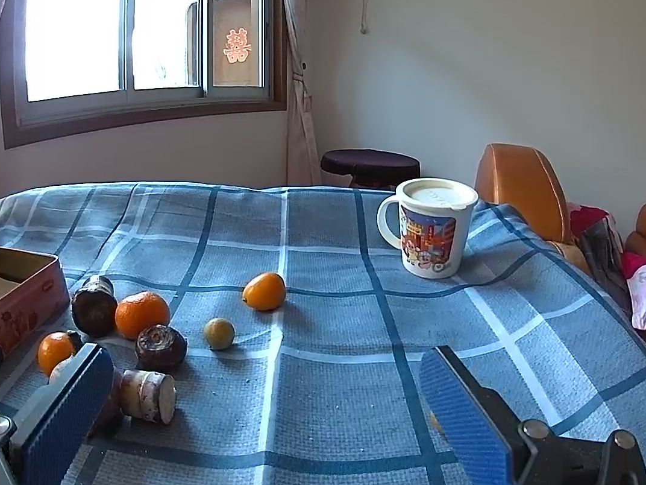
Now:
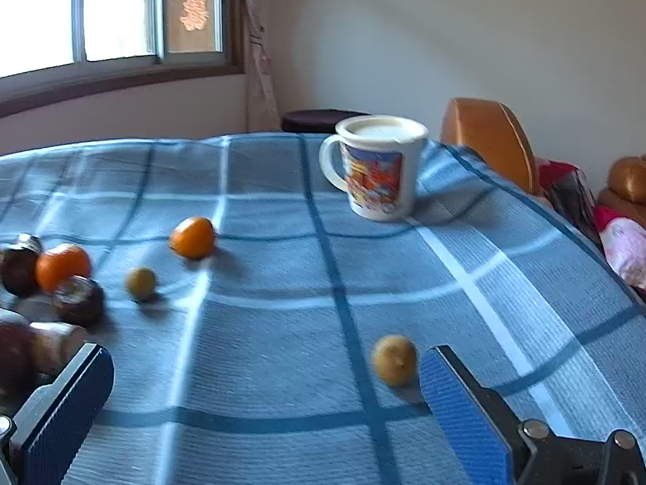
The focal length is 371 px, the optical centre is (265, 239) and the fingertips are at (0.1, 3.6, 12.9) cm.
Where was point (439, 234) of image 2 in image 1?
[484, 295]
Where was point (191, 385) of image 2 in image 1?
[277, 432]
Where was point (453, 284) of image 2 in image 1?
[496, 343]
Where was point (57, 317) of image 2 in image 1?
[140, 363]
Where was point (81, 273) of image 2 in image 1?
[162, 322]
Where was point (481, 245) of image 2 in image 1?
[521, 307]
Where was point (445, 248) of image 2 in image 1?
[489, 309]
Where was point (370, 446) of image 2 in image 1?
[428, 484]
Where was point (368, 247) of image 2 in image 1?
[421, 305]
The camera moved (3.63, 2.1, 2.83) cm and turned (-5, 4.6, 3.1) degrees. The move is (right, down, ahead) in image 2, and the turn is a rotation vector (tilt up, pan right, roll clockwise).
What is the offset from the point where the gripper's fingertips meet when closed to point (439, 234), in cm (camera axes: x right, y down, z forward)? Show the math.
In image 1: (484, 295)
Lens distortion: too large to triangulate
Depth: about 32.6 cm
Right of the camera: about 16.5 cm
Down from the camera: about -0.5 cm
Offset = (right, down, depth) - fingertips = (16.5, -0.5, 32.6) - (0.1, 3.6, 12.9) = (16.4, -4.1, 19.7) cm
Between the fingers? no
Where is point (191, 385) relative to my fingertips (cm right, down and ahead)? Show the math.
In image 1: (277, 432)
Lens distortion: too large to triangulate
Depth: about 18.6 cm
Right of the camera: about -4.0 cm
Down from the camera: about 7.8 cm
Offset = (right, down, depth) - fingertips = (-4.0, 7.8, 18.6) - (0.1, 3.6, 12.9) = (-4.1, 4.2, 5.7) cm
Between the fingers? no
